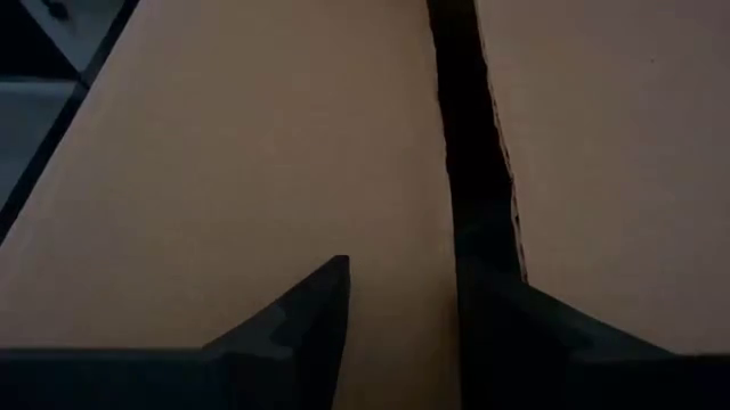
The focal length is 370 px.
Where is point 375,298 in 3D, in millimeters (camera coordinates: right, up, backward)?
(2, -26, -105)

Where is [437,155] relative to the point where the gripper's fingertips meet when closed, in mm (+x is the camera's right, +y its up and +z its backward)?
(14, 38, -21)

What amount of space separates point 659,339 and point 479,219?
59 millimetres

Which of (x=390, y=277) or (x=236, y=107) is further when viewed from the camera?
(x=236, y=107)

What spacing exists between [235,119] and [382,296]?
84mm

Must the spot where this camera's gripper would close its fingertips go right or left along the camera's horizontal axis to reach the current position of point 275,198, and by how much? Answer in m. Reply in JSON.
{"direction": "left", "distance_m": 0.040}

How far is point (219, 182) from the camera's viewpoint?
124 millimetres

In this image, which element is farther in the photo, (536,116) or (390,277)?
(536,116)

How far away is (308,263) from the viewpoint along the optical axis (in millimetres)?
111

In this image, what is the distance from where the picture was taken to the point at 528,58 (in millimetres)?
155

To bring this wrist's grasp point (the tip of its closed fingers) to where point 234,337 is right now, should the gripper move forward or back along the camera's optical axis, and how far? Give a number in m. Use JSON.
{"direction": "back", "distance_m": 0.050}

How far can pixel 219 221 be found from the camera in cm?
11.7

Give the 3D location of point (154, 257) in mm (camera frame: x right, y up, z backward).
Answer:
(-65, -15, -111)

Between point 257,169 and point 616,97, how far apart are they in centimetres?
14.2

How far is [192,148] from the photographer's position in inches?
5.08

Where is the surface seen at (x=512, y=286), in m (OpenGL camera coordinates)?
(0.033, -0.018, -0.083)

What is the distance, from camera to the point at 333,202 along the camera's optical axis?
12.0 centimetres

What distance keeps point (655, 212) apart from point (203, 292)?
0.144 meters

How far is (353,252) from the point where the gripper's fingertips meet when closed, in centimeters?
1.6

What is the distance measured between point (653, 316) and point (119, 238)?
0.528 ft

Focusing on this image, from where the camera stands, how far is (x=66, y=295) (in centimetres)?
10.7

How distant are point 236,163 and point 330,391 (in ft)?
0.268

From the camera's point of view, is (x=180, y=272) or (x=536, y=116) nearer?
(x=180, y=272)

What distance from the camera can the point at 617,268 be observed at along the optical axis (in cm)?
11.1

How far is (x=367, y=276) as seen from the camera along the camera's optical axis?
108mm
